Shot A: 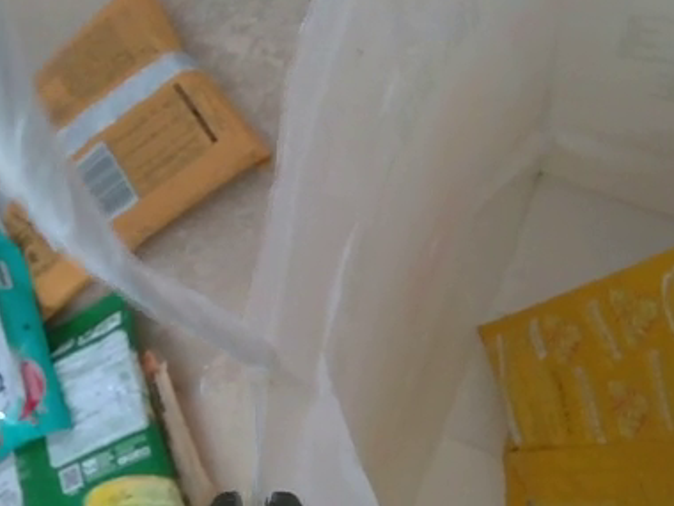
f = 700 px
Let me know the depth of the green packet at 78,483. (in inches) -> about 13.1 inches
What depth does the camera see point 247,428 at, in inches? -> about 14.2 inches
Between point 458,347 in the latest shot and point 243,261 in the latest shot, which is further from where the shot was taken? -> point 243,261 in the latest shot
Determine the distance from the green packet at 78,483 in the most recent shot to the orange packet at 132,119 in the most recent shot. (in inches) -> about 8.1 inches
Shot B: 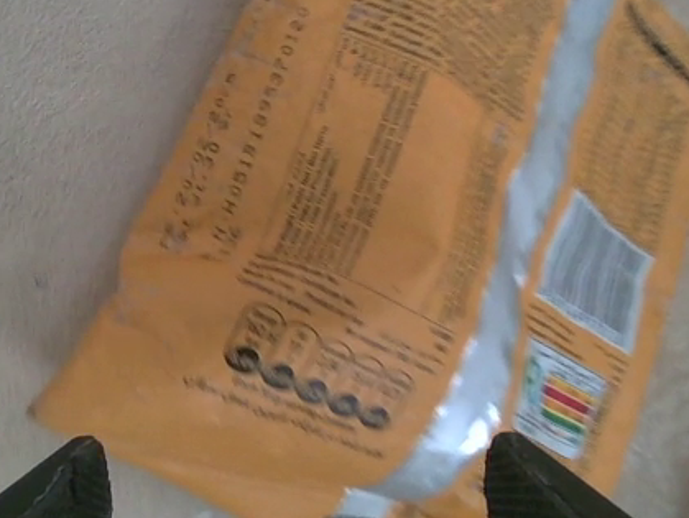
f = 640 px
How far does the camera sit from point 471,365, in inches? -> about 5.5 inches
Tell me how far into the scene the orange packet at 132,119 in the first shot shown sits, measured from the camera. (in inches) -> about 15.8 inches
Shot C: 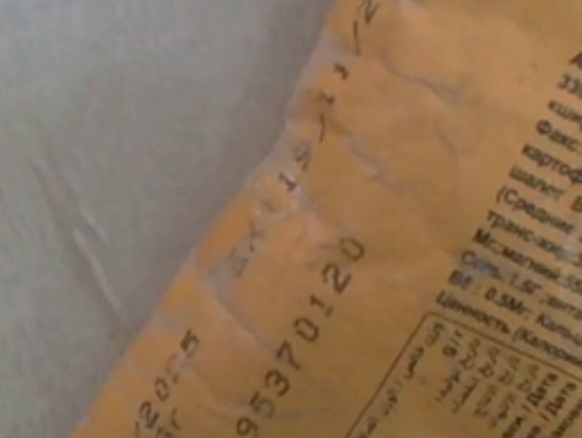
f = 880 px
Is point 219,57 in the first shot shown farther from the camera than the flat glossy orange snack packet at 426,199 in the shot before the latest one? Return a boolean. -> true
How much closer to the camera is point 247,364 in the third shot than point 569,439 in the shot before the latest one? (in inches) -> 3.3 inches
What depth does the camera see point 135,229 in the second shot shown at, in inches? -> about 5.0 inches
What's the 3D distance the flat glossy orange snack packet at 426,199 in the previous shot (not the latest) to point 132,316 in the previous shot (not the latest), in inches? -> about 2.4 inches
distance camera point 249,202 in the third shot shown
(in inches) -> about 3.4 inches
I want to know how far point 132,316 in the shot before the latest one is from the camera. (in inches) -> about 4.5 inches
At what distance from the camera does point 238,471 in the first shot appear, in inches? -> about 14.0 inches
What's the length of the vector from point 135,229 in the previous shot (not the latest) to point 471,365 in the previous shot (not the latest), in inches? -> about 3.0 inches
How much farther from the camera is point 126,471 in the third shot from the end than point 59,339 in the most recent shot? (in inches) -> 9.2 inches
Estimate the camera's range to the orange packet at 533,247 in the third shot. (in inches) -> about 3.2 inches
